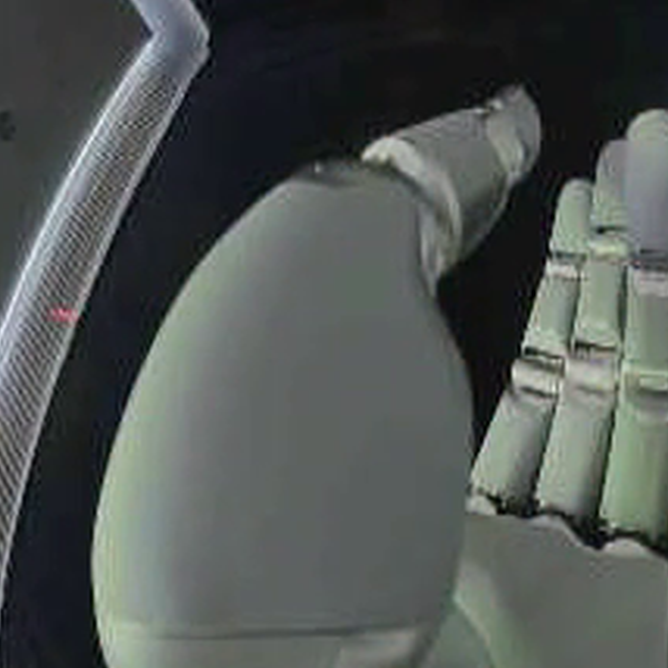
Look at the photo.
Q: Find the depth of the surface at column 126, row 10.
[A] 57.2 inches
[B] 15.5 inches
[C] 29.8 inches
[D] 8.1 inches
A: [A]
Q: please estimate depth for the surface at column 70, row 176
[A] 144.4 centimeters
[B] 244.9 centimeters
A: [A]
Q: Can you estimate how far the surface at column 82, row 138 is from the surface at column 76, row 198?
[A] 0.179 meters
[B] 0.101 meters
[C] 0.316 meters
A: [A]
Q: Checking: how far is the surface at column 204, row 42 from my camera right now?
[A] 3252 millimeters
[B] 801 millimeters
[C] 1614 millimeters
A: [C]
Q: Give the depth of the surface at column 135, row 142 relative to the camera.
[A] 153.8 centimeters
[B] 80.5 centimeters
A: [A]
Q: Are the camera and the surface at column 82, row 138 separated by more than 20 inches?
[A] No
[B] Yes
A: [B]
